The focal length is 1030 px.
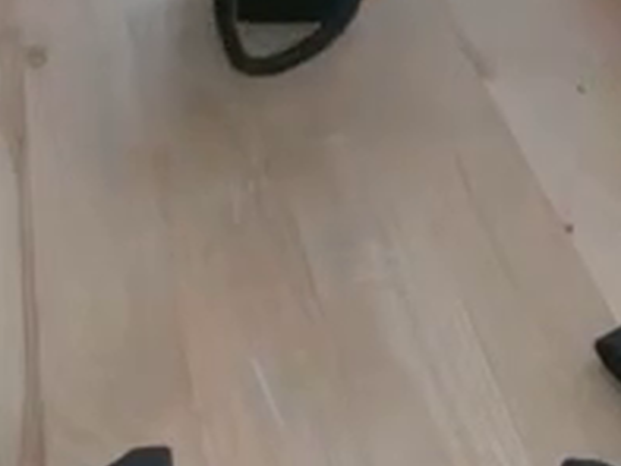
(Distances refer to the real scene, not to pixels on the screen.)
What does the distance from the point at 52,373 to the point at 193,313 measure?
51mm

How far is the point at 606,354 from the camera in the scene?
32.0cm

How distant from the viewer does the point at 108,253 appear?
14.22 inches

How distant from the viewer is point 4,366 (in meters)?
0.324

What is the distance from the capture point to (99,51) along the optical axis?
0.449 m

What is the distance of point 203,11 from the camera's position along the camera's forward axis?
18.58 inches

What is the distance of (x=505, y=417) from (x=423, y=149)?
12.8 centimetres

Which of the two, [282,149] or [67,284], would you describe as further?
[282,149]

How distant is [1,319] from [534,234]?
0.614 feet

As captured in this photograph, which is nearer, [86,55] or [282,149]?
[282,149]

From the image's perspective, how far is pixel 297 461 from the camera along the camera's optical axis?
29.9cm

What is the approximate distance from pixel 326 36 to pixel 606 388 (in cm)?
20.2

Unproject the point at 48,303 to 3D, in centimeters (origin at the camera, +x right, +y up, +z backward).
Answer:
(-8.9, -2.4, -34.3)

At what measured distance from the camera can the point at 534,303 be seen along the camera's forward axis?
13.56 inches

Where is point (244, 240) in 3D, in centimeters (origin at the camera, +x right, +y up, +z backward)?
(-2.4, -0.3, -36.5)

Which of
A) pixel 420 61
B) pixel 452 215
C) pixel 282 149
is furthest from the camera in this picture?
pixel 420 61

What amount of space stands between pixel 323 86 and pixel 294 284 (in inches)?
4.49

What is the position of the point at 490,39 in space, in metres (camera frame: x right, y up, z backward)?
(0.078, 0.083, -0.457)

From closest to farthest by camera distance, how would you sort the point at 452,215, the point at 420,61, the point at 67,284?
the point at 67,284, the point at 452,215, the point at 420,61

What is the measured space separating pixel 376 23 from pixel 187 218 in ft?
0.482

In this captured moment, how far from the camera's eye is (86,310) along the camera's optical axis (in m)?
0.341

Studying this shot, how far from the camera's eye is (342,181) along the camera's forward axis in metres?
0.390
